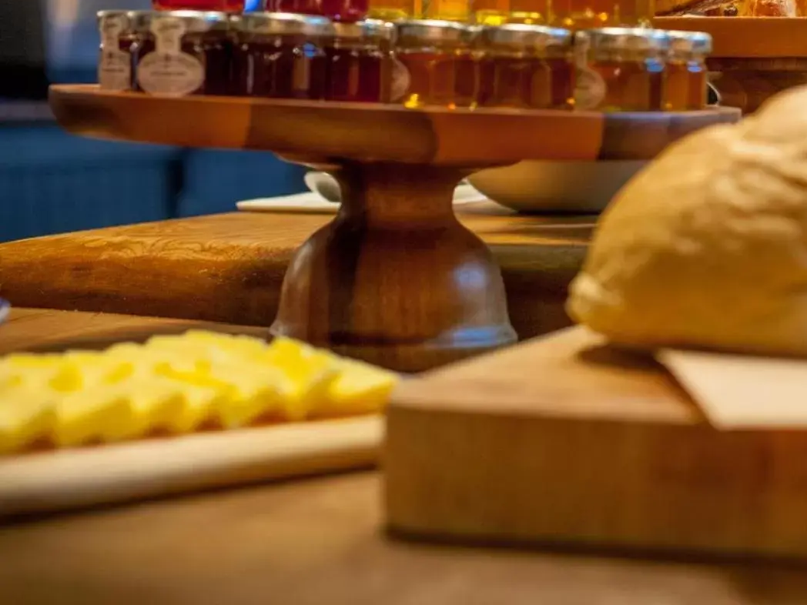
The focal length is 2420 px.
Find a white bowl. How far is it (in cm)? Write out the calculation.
Position in the image: (556, 184)
Edge pixels: (473, 187), (644, 166)
Size in pixels = sqrt((644 - 473)**2 + (187 - 166)**2) = 172 px
Physical size ~ 9.2 cm
Depth = focal length * physical size / size in pixels = 2420 * 9.2 / 172 = 129.4 cm
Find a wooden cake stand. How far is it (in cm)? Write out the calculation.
Position in the image: (387, 202)
Edge pixels: (55, 114), (731, 119)
Size in pixels = sqrt((731 - 55)**2 + (119 - 114)**2) = 676 px
Physical size ~ 28.2 cm
Depth = focal length * physical size / size in pixels = 2420 * 28.2 / 676 = 101.0 cm
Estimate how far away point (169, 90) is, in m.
1.03
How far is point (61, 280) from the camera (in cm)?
117.1
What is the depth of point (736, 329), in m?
0.84
